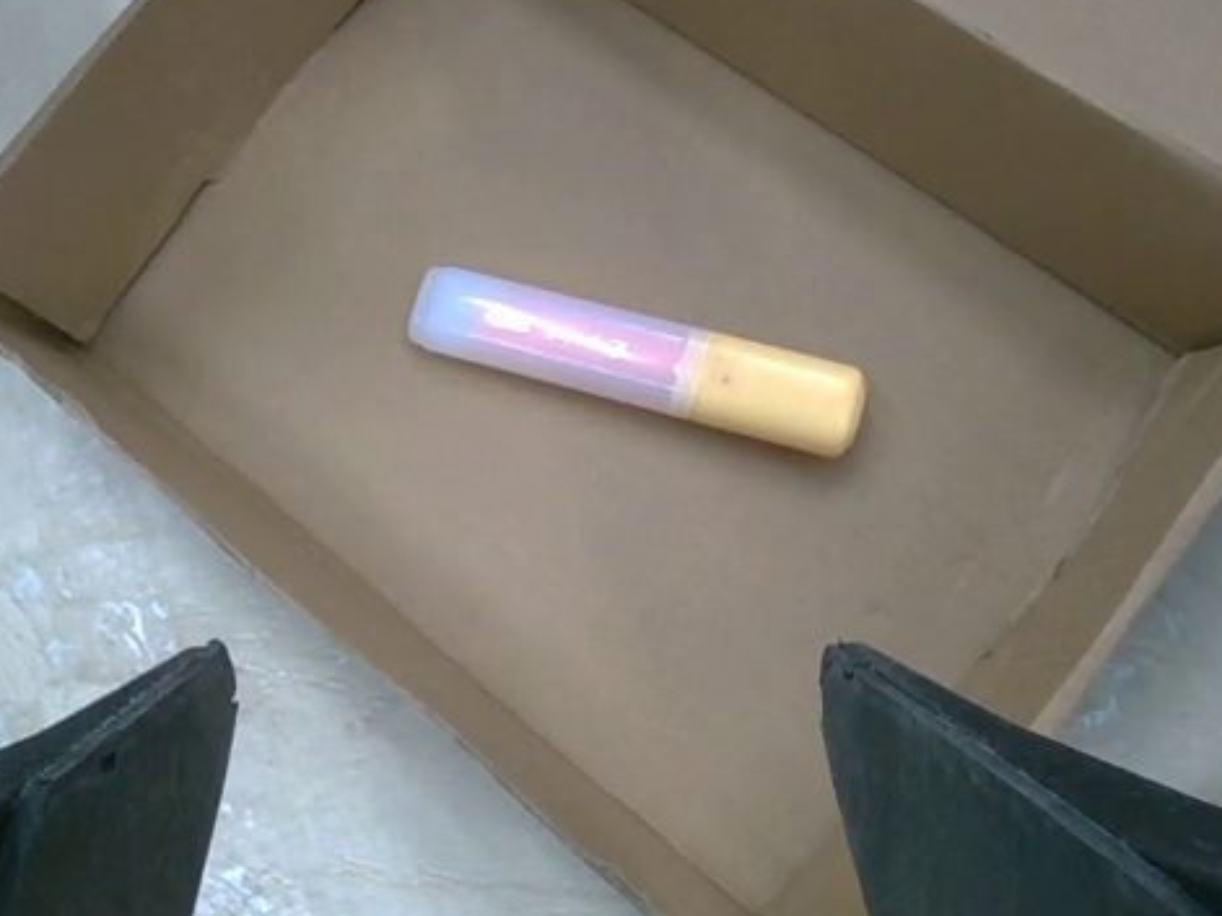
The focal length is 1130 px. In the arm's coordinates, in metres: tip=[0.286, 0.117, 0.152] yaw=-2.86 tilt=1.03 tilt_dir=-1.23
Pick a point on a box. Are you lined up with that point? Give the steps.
Box: at (494, 55)
Where the gripper would land if lowered vertically: (585, 657)
Gap right in the picture ~ -0.024 m
Gap up in the picture ~ 0.172 m
Picture right, in the arm's axes = (cos(yaw), sin(yaw)) = (cos(-2.86), sin(-2.86)) = (-0.961, -0.278)
Picture up, in the arm's axes = (-sin(yaw), cos(yaw)) = (0.278, -0.961)
Move = gap right * picture right + gap up * picture up = -0.024 * (-0.961, -0.278) + 0.172 * (0.278, -0.961) = (0.071, -0.159) m
Target = tip + move = (0.286, 0.117) + (0.071, -0.159) = (0.357, -0.042) m
Distance to move = sqrt(0.071**2 + (-0.159)**2) = 0.174 m
Lined up (within 0.02 m)? 0.174 >= 0.02, so no
